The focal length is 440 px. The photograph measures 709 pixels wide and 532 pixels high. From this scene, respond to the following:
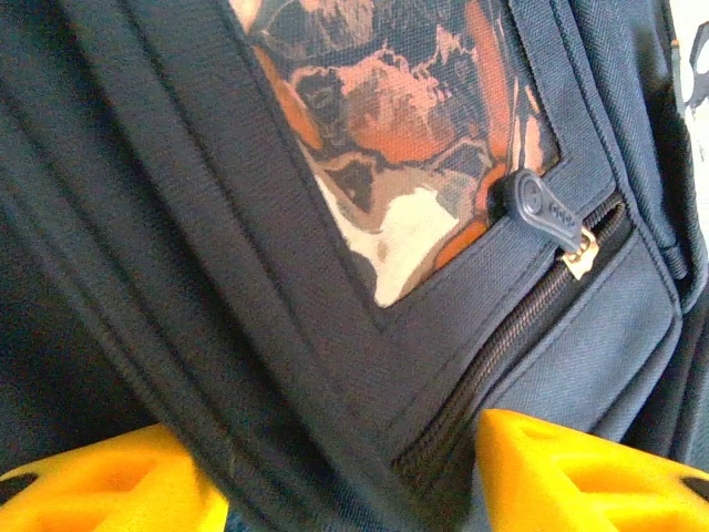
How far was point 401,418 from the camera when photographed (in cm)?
8.9

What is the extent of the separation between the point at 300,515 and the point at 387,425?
0.02 meters

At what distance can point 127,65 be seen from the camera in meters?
0.06

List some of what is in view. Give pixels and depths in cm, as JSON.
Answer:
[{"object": "backpack", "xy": [166, 222], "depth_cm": 6.5}]

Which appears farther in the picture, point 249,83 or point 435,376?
point 435,376

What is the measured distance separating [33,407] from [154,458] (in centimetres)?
2.1

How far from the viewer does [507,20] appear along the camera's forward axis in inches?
4.59

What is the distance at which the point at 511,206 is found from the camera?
0.11 meters

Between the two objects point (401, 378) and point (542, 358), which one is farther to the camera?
point (542, 358)

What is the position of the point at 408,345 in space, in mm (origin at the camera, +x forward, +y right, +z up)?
(93, 12, -16)

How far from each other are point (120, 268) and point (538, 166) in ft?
0.36

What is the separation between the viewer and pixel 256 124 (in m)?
0.07

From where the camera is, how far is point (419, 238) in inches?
3.94

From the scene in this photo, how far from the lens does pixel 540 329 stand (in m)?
0.12

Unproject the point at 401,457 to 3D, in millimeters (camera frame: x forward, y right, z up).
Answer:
(88, 10, -38)

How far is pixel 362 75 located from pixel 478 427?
3.11 inches

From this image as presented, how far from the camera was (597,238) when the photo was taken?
0.14 m
